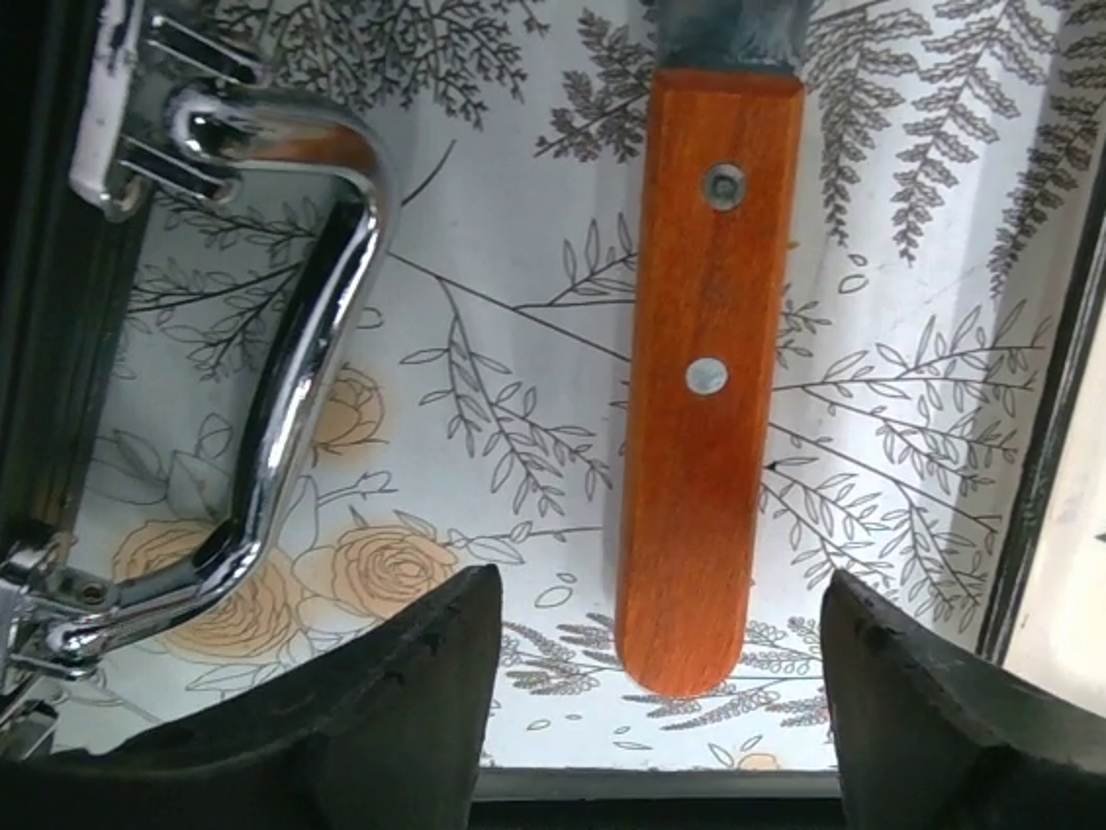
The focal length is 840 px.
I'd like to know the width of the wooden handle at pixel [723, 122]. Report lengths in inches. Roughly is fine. ~1 in.
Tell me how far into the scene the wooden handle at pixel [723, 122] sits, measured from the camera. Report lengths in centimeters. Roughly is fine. ~12 cm.
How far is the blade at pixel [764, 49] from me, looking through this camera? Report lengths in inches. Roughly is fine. ~5 in.
